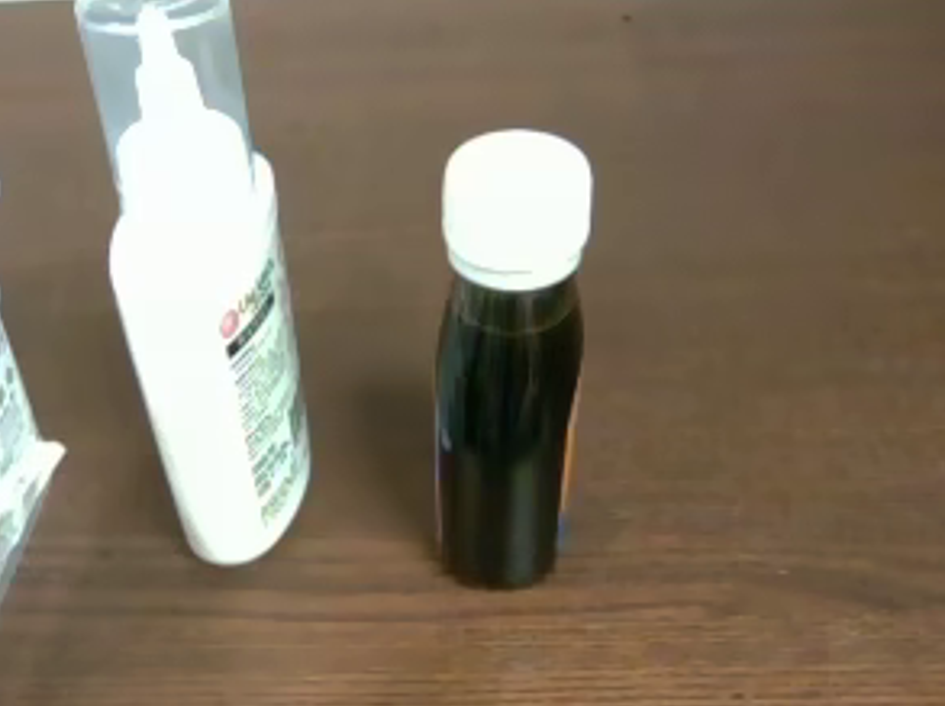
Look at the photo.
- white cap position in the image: (x=517, y=207)
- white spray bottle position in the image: (x=204, y=282)
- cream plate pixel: no cream plate in this image
